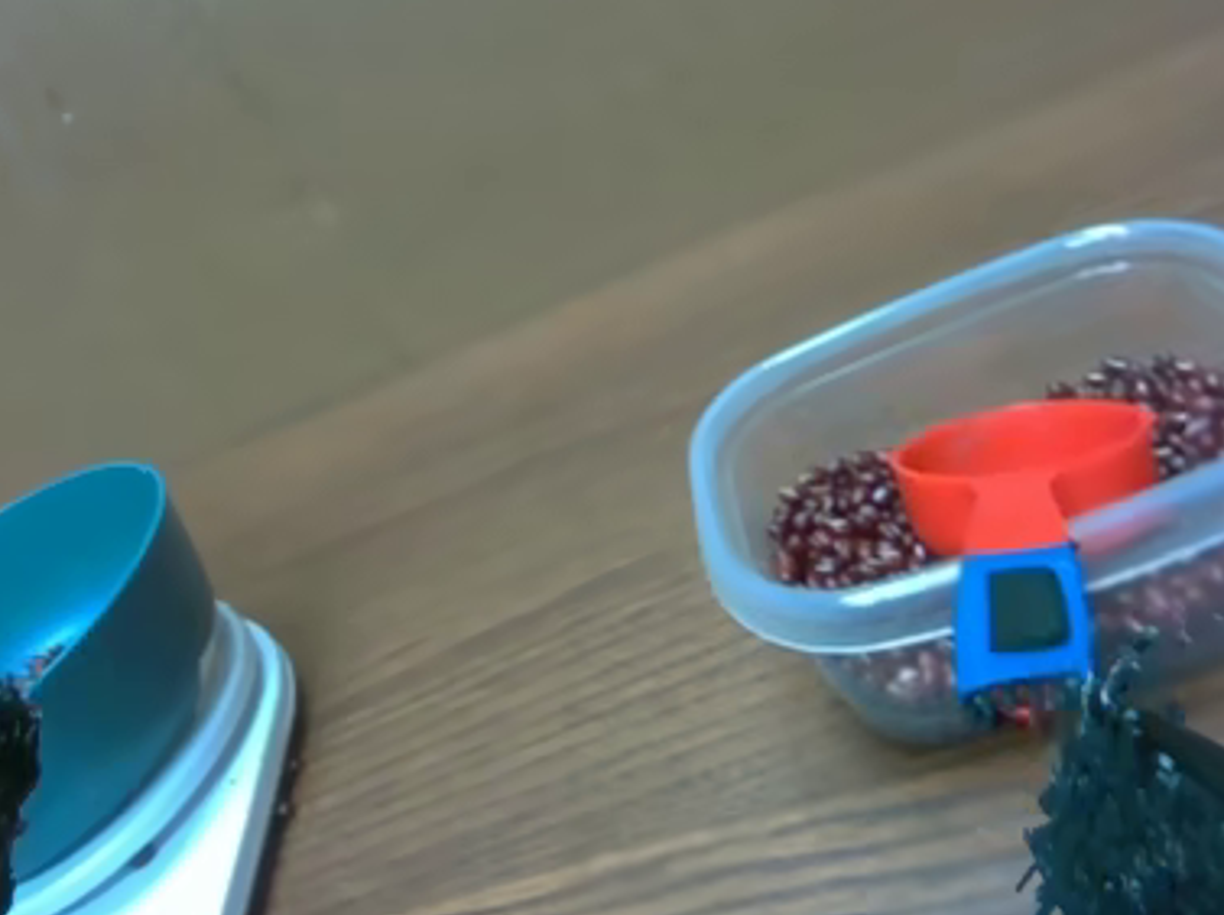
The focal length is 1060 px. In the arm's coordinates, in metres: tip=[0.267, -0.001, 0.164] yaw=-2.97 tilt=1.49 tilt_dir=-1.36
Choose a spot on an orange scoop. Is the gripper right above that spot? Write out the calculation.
Orange scoop: at (1056, 468)
Going straight down, the gripper lands: below the image
Offset right in the image ≈ 0.076 m
Offset up in the image ≈ 0.136 m
Image right, in the arm's axes = (cos(yaw), sin(yaw)) = (cos(-2.97), sin(-2.97)) = (-0.985, -0.171)
Image up, in the arm's axes = (-sin(yaw), cos(yaw)) = (0.171, -0.985)
Move = offset right · image right + offset up · image up = 0.076 · (-0.985, -0.171) + 0.136 · (0.171, -0.985) = (-0.052, -0.147) m
New position = tip + move = (0.267, -0.001) + (-0.052, -0.147) = (0.215, -0.148) m
Distance to move = √((-0.052)² + (-0.147)²) = 0.156 m
Lined up (within 0.02 m)? 0.156 ≥ 0.02, so no
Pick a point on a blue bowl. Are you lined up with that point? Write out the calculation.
Blue bowl: at (66, 575)
Going straight down, the gripper lands: below the image
Offset right in the image ≈ -0.284 m
Offset up in the image ≈ 0.276 m
Image right, in the arm's axes = (cos(yaw), sin(yaw)) = (cos(-2.97), sin(-2.97)) = (-0.985, -0.171)
Image up, in the arm's axes = (-sin(yaw), cos(yaw)) = (0.171, -0.985)
Move = offset right · image right + offset up · image up = -0.284 · (-0.985, -0.171) + 0.276 · (0.171, -0.985) = (0.327, -0.223) m
New position = tip + move = (0.267, -0.001) + (0.327, -0.223) = (0.594, -0.224) m
Distance to move = √(0.327² + (-0.223)²) = 0.396 m
Lined up (within 0.02 m)? 0.396 ≥ 0.02, so no
